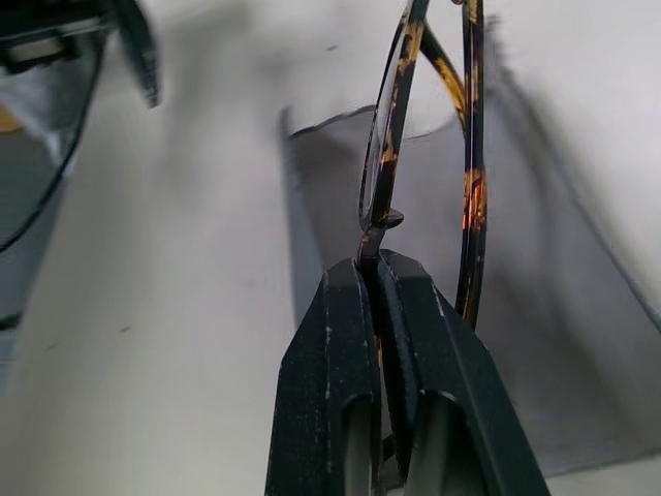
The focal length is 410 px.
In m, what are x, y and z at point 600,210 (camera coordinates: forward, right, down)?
(0.145, 0.099, -0.014)

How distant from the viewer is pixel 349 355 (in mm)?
63

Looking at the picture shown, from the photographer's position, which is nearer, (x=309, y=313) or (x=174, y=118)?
(x=309, y=313)

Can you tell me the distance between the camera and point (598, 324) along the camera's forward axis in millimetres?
126

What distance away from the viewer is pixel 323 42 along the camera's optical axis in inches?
10.32

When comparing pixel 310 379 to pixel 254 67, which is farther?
pixel 254 67

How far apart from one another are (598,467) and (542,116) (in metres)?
0.135

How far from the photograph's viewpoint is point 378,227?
87mm

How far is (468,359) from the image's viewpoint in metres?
0.063

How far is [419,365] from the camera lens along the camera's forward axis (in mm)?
61

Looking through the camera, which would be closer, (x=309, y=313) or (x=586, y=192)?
(x=309, y=313)

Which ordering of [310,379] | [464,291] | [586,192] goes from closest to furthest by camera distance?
[310,379] → [464,291] → [586,192]

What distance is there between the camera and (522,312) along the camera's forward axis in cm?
13.5

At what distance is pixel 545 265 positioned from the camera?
14.1 cm

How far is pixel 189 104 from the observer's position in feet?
0.855

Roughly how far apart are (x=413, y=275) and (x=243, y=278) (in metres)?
0.115

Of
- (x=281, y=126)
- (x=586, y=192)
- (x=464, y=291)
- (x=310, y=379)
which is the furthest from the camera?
(x=281, y=126)

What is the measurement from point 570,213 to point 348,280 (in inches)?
4.35

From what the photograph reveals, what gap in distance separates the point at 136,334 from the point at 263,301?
0.064 m

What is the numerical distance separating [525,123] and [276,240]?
0.120 metres

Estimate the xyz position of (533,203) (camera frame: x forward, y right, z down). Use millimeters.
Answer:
(154, 79, -17)

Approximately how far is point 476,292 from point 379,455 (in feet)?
0.199

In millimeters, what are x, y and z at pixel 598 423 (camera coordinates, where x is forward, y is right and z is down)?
(113, 76, 49)
